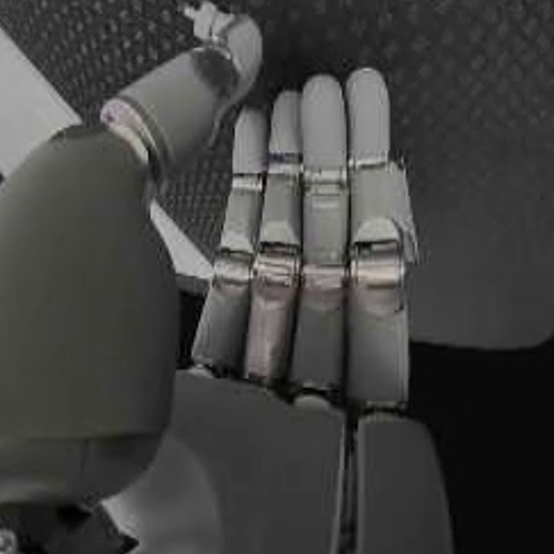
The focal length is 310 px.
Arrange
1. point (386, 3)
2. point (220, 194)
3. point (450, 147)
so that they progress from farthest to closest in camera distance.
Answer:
point (220, 194), point (450, 147), point (386, 3)

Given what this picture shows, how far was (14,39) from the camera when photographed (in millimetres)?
137

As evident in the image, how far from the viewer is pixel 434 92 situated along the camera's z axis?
0.129 m

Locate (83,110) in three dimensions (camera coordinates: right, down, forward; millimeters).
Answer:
(-151, -104, 195)

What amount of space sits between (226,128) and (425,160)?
12.0cm

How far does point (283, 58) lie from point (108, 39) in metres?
0.102

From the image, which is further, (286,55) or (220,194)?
(220,194)

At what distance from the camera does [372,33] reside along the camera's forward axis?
11.3cm

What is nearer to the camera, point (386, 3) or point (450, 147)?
point (386, 3)

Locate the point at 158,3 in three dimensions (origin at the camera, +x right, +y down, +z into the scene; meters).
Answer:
(-0.051, -0.103, 0.113)

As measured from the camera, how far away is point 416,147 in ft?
0.519

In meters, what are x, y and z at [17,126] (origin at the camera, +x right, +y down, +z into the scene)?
(-0.279, -0.125, 0.236)

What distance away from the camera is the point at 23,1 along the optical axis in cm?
11.1

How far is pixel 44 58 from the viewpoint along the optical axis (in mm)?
151

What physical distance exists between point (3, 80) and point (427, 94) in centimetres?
32.7

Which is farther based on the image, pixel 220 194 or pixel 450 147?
pixel 220 194

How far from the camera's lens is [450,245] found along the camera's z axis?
22.2 centimetres

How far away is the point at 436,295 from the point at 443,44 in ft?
0.715

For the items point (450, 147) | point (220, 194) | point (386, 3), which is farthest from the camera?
point (220, 194)

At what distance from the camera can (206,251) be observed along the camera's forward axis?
14.77 inches

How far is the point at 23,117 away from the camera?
21.8cm

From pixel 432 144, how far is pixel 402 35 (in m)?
0.057

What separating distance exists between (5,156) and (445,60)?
509mm
